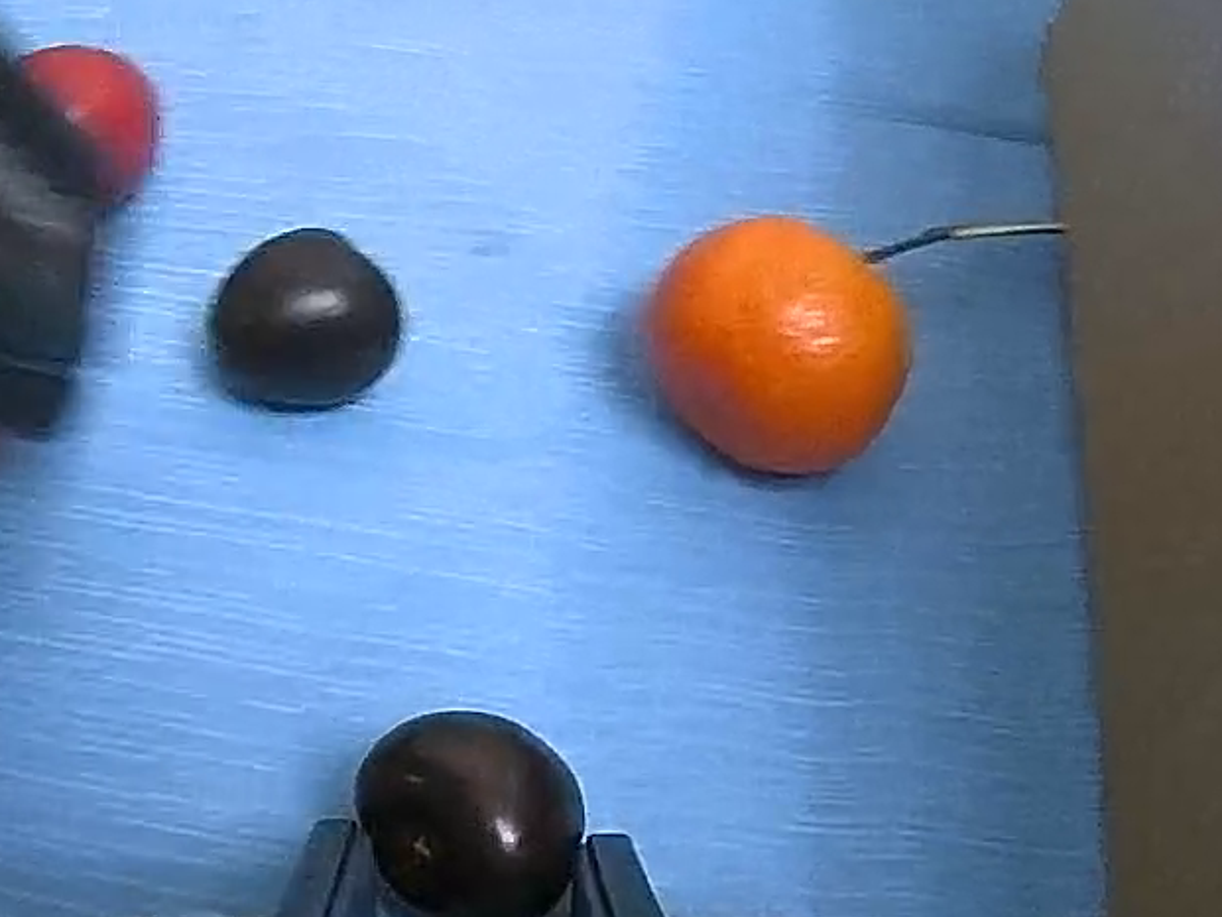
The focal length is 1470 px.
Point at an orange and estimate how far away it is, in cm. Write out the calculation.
Position in the image: (780, 341)
Edge pixels: (744, 219), (910, 365)
Span in the image = √((910 - 744)² + (365 - 219)²) = 221 px
Physical span ≈ 3.2 cm
Distance from the camera = focal length · physical span / span in the image = 1470 · 3.2 / 221 = 21.3 cm
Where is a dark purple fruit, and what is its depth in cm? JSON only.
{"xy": [471, 817], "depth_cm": 13.8}
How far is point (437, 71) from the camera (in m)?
0.271
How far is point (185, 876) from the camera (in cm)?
18.0
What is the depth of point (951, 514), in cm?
21.7
